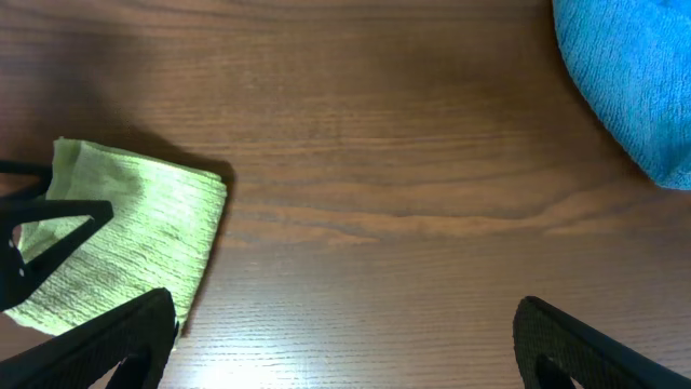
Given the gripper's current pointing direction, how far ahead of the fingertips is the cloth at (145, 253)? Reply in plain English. Roughly 15.6 centimeters.
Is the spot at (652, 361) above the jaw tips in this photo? No.
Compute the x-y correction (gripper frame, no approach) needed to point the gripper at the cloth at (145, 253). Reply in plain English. Move the gripper 15.6 centimeters left and 8.5 centimeters down.
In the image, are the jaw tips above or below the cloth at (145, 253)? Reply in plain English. In the image, the jaw tips are below the cloth at (145, 253).
